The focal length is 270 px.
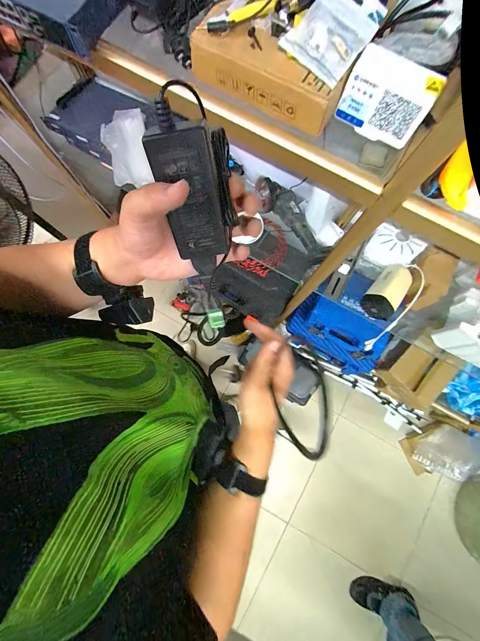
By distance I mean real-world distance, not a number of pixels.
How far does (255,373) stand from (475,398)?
1.40 metres

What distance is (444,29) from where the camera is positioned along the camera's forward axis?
1.116 feet

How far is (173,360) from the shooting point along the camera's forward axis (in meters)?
0.42

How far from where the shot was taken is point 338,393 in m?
1.53

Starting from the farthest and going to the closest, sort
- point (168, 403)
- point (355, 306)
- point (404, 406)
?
point (404, 406), point (355, 306), point (168, 403)

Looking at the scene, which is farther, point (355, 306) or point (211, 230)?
point (355, 306)

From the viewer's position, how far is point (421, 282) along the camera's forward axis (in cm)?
77.7

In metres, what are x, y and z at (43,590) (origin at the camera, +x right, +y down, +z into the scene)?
(-0.108, 0.148, 0.149)

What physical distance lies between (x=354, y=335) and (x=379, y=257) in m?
0.31

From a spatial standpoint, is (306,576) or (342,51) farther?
(306,576)

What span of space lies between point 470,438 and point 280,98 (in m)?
1.87

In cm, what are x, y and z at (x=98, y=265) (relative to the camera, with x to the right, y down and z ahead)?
(-14.9, -5.8, 28.7)

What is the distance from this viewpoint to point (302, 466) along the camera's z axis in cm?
145.3

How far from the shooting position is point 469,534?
1.36m

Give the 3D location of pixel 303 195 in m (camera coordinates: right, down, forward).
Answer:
(0.204, -0.403, 0.876)

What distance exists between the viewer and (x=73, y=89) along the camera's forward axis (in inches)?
33.48

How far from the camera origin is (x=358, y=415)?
1.53 m

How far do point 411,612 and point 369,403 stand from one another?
36.21 inches

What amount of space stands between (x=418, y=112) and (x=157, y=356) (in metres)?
0.48

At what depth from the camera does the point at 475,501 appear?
4.583ft

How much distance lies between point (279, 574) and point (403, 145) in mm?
2137

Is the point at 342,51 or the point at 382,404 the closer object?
the point at 342,51

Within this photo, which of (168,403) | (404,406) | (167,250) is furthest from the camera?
(404,406)
